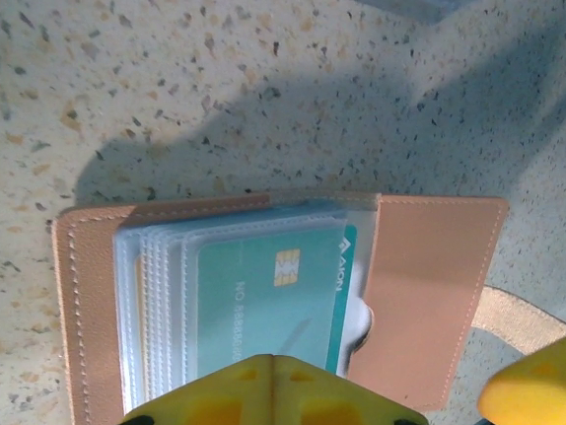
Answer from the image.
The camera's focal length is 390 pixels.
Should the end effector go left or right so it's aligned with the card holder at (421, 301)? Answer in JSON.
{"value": "right"}
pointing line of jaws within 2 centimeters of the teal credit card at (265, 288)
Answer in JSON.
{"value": true}
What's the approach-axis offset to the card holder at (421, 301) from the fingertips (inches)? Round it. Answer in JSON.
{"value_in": 2}
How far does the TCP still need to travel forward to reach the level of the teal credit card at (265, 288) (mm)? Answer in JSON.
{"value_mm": 26}
